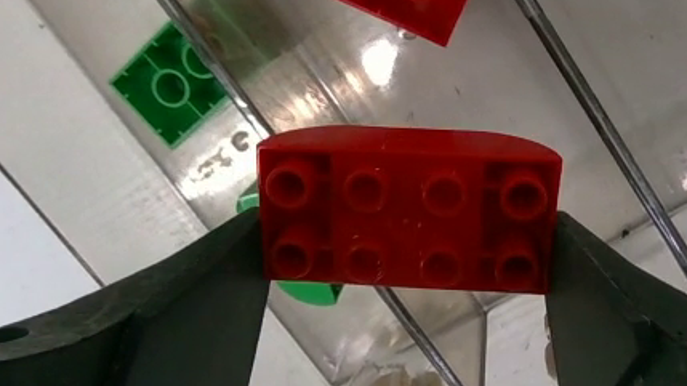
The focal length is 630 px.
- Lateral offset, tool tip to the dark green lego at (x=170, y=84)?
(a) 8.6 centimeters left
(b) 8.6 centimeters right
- a
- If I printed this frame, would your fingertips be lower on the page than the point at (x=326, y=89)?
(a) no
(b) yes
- b
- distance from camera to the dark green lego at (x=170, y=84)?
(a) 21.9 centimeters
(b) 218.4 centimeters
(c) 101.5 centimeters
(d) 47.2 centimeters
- a
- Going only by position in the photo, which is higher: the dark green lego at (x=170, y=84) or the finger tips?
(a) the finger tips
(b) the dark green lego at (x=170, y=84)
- b
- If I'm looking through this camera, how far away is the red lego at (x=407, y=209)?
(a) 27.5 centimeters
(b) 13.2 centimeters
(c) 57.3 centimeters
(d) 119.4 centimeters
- b
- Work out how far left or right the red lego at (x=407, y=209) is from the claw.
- 0.1 centimeters right
